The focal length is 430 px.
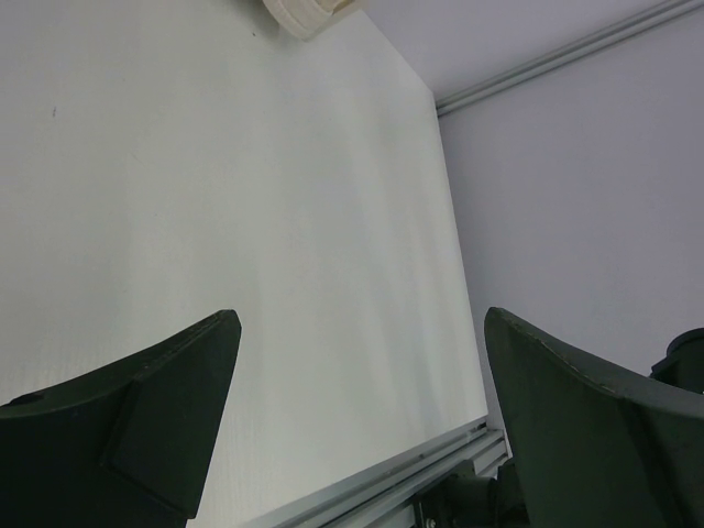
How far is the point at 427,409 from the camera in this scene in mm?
603

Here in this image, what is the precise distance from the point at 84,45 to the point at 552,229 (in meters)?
0.810

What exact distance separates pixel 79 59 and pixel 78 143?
2.41 inches

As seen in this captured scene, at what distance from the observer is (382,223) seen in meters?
0.611

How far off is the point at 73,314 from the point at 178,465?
0.625 ft

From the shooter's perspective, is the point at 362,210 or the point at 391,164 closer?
the point at 362,210

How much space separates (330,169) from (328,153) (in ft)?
0.071

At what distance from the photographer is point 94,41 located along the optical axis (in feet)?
0.967

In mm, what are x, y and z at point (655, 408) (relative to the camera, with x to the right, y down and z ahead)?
(45, 22, 65)

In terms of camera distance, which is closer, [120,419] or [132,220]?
[120,419]

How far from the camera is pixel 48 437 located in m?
0.061

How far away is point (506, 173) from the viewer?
0.921 meters

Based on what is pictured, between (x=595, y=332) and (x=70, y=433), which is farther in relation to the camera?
(x=595, y=332)

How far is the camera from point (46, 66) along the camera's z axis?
264mm

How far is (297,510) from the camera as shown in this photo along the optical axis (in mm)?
366

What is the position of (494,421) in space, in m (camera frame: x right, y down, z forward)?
(0.271, 0.312, 0.848)

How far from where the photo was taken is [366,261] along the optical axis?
1.806 ft

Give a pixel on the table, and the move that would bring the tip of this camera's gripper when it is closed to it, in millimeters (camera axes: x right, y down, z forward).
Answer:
(220, 164), offset (-120, -106, 222)
